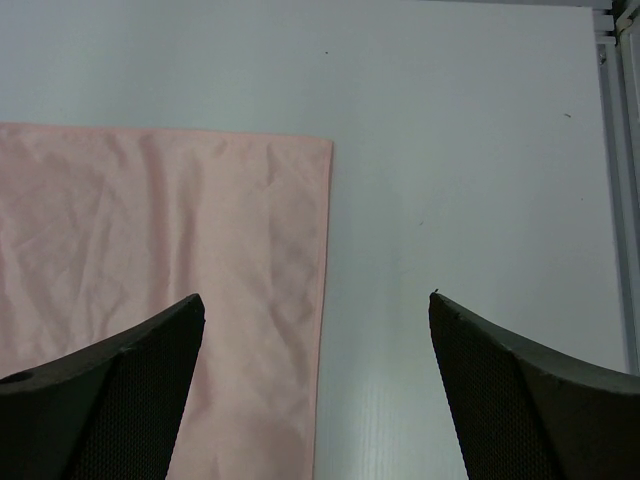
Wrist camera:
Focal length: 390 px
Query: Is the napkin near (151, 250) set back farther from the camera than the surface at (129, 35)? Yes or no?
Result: no
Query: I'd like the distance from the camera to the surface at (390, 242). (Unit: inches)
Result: Approximately 14.7 in.
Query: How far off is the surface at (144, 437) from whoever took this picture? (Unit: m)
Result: I'd estimate 0.097 m.
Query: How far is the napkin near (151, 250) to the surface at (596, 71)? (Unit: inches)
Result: It's about 19.3 in.
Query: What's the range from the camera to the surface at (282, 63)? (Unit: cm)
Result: I'd say 42.3 cm.
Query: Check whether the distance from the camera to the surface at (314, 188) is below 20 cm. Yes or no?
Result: no
